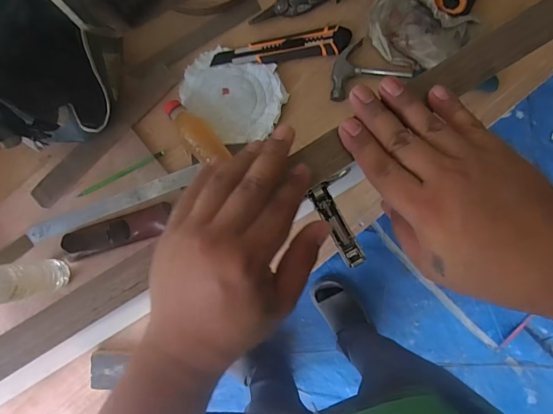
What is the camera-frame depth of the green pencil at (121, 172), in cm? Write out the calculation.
Opposite edges: (78, 196), (164, 152)
True span across the line of sight ≈ 16.5 cm
Span in pixels = √((164 − 78)² + (196 − 152)²) = 97 px
Focal length ≈ 380 px
Depth = focal length × true span / span in pixels = 380 × 16.5 / 97 = 64.6 cm
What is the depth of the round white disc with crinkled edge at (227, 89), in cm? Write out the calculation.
Opposite edges: (178, 95), (288, 95)
True span across the line of sight ≈ 18.5 cm
Span in pixels = 288 − 178 = 110 px
Depth = focal length × true span / span in pixels = 380 × 18.5 / 110 = 63.9 cm
